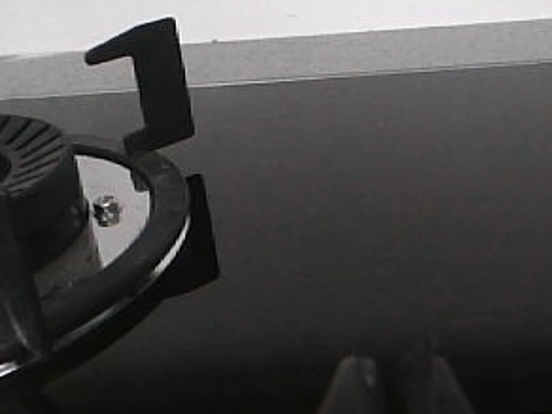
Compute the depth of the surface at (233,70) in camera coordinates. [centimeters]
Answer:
50.6 cm
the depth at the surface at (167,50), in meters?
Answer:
0.363 m
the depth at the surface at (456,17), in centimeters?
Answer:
53.7 cm
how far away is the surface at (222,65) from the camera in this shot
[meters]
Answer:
0.515 m
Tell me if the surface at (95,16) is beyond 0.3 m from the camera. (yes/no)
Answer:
Yes
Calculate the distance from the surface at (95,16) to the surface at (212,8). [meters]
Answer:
0.069 m
